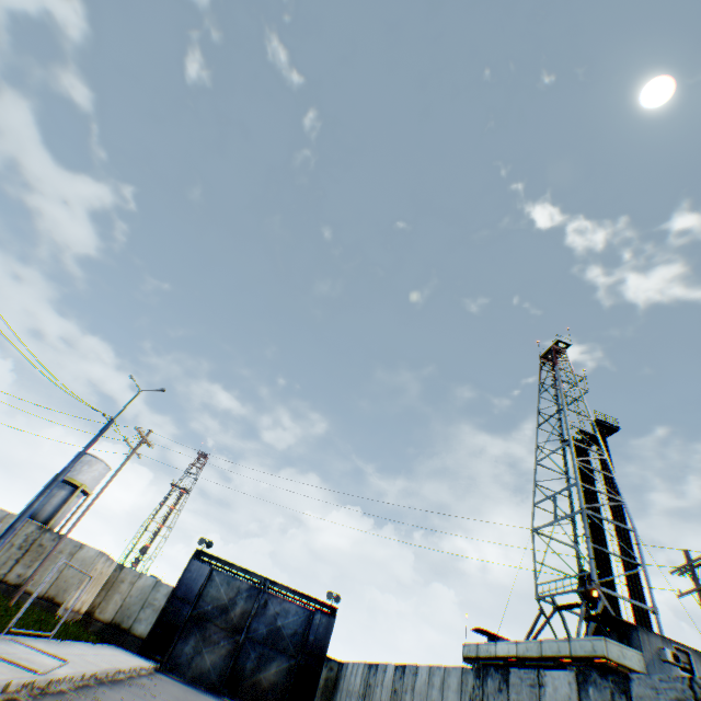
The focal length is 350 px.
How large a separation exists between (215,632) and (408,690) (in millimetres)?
15429

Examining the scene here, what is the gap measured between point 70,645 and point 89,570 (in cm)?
792

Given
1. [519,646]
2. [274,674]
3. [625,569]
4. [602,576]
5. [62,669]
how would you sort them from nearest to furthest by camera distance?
1. [62,669]
2. [519,646]
3. [274,674]
4. [625,569]
5. [602,576]

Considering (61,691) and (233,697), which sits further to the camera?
(233,697)

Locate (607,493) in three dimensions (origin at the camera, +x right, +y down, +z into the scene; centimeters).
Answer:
(2016, 1122, 2752)

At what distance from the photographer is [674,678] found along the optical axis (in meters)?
5.61

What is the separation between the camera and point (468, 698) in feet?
32.8

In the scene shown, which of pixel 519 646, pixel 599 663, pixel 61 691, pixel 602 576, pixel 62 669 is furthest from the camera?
pixel 602 576

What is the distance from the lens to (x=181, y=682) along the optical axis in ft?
61.9

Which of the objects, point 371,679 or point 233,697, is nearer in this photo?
point 371,679

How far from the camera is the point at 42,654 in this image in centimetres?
1037

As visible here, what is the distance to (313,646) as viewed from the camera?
76.9ft

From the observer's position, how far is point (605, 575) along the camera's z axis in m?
26.1

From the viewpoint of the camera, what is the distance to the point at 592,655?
633 inches

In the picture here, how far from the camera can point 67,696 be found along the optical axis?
27.7 feet

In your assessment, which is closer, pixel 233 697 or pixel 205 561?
pixel 233 697

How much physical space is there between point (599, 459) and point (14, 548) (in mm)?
41697

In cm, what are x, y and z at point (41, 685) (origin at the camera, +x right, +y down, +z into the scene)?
(-721, 780, 817)

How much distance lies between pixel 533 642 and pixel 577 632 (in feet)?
9.52

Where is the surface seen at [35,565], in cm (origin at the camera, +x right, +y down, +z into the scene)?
(-1814, 1240, 2019)

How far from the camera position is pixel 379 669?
1661 cm

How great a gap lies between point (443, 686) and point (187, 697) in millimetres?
11702

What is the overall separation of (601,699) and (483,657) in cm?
2173
